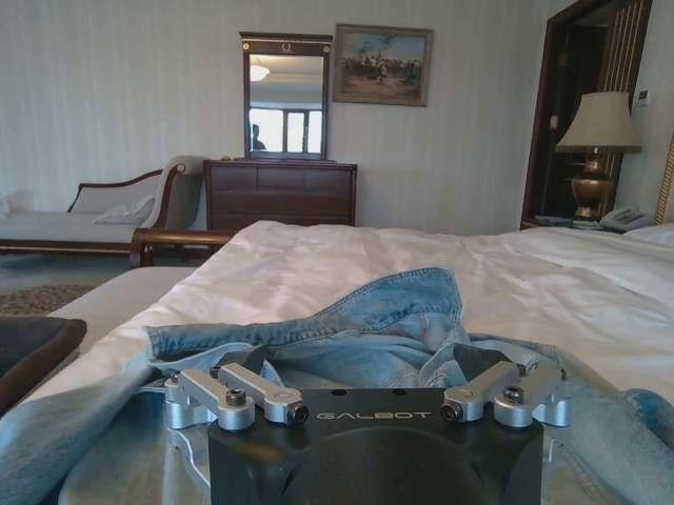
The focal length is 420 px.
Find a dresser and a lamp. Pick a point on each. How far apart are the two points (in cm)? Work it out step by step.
Dresser: pixel (305, 194), depth ≈ 320.8 cm
Lamp: pixel (600, 130), depth ≈ 227.7 cm
Offset across the image ≈ 171.3 cm
Depth offset = 320.8 − 227.7 = 93.1 cm
Distance = √(offset across the image² + depth offset²) = √(171.3² + 93.1²) = 195.0 cm
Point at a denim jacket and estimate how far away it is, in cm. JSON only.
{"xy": [392, 334], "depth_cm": 61.2}
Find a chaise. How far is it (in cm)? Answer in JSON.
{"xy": [160, 199], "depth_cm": 291.4}
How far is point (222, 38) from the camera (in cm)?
337.7
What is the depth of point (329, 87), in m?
3.473
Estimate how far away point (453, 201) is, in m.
3.768
